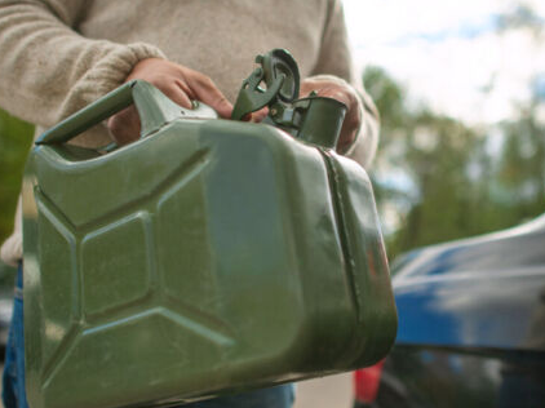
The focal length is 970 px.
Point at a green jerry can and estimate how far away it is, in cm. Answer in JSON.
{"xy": [198, 253], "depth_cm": 87.4}
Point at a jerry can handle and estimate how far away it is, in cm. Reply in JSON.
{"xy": [119, 101], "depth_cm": 97.9}
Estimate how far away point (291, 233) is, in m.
0.849
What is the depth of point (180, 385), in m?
0.869
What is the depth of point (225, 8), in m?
1.218
